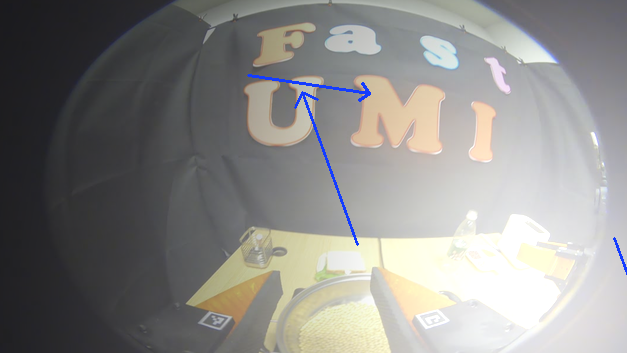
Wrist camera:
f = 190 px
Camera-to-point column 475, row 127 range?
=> Maybe 505 mm.
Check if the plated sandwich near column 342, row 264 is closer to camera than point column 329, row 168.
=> Yes.
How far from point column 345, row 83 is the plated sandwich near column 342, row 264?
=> approx 673 mm
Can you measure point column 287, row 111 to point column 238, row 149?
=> Around 275 mm, point to point.
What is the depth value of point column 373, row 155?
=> Its depth is about 632 mm.
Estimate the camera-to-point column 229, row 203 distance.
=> Depth: 791 mm.
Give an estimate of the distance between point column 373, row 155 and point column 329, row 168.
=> roughly 165 mm
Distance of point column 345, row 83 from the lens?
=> I'd estimate 601 mm.
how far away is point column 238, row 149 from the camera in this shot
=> 750 mm or so.
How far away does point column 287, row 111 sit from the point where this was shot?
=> It's roughly 672 mm from the lens.
